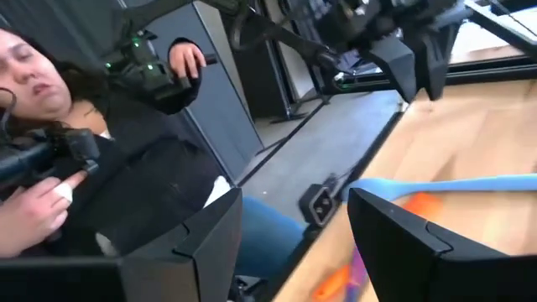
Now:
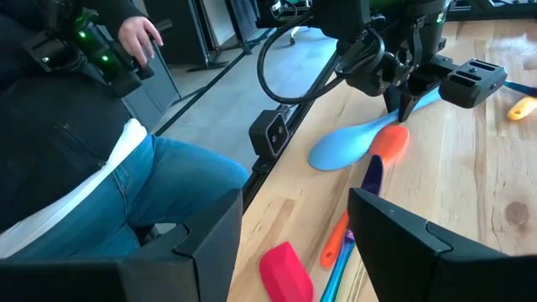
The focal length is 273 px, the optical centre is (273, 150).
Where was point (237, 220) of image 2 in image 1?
on the gripper
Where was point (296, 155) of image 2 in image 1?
[340, 225]
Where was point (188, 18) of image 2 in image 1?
[272, 77]
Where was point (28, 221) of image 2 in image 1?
hidden
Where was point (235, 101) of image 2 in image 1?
[313, 150]
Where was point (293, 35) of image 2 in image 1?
hidden
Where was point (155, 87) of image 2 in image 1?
[242, 139]
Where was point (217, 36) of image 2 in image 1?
[298, 89]
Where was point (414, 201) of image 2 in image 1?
hidden
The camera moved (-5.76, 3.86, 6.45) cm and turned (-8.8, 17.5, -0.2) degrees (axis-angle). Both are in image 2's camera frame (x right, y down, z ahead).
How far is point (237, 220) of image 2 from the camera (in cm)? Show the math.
Same point in image 1: it moves with the camera, so can't triangulate
Depth ≈ 9.4 cm
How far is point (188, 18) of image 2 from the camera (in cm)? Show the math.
Same point in image 1: (272, 77)
Lens distortion: small
With the camera's turn undone = (272, 77) rotated by (8.8, -17.5, 0.2) degrees = (183, 24)
Parallax in y = 24 - 18 = 6 px, too small to triangulate
Depth ≈ 250.3 cm
